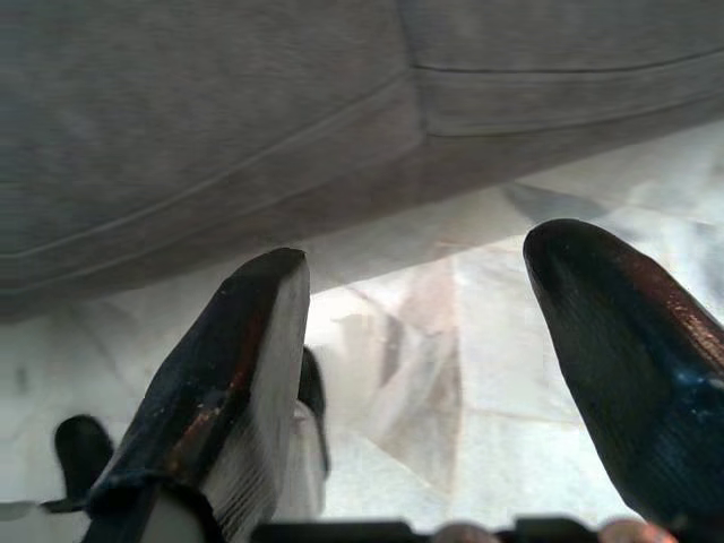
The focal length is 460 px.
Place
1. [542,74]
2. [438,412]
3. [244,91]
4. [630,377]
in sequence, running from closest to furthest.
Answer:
1. [630,377]
2. [244,91]
3. [542,74]
4. [438,412]

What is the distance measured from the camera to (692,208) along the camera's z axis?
0.797m

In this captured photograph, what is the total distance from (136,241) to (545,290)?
0.302 m

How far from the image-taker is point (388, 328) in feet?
2.162

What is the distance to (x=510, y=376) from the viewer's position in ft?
2.159

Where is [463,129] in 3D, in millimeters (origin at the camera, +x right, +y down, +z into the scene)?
(71, -92, 320)

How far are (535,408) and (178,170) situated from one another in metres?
0.589

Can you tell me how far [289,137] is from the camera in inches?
11.22

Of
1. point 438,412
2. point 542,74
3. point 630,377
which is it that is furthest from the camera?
point 438,412

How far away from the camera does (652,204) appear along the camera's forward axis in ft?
2.597

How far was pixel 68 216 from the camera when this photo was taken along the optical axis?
0.278 m

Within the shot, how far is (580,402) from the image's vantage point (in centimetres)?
7.9

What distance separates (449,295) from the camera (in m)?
0.672

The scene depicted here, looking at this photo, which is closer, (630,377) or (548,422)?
(630,377)

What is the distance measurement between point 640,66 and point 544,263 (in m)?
0.303

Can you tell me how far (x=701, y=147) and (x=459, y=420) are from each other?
0.661 metres

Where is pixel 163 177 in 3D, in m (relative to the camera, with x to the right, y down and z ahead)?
(-0.122, -0.051, 0.277)

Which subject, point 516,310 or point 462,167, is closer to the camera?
point 462,167

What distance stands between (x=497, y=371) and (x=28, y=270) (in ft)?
1.875

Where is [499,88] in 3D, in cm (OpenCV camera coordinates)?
(9.1, -11.4, 30.1)

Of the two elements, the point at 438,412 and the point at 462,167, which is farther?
the point at 438,412

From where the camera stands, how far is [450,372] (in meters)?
0.654

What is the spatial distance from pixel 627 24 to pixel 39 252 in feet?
1.344
